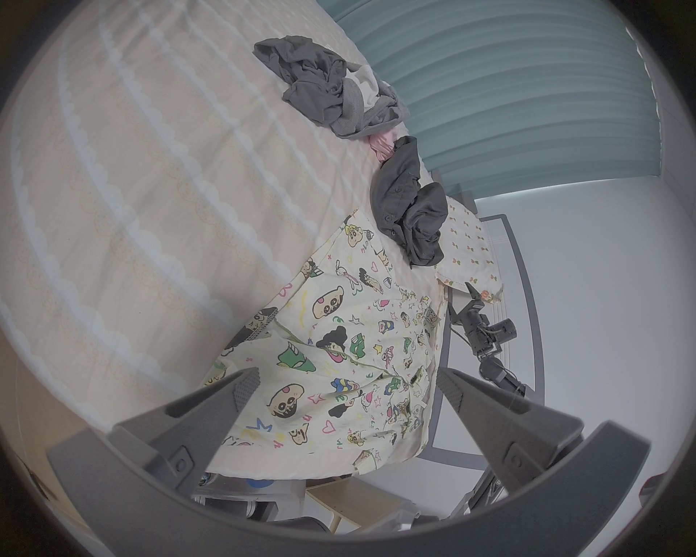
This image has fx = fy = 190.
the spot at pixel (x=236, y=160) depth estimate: 17.3cm.
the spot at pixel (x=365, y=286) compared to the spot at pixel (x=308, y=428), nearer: The spot at pixel (x=308, y=428).
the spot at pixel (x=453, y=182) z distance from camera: 138.8cm.
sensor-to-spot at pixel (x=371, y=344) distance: 33.1cm.
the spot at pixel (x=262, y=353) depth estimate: 15.5cm.
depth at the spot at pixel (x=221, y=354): 14.8cm.
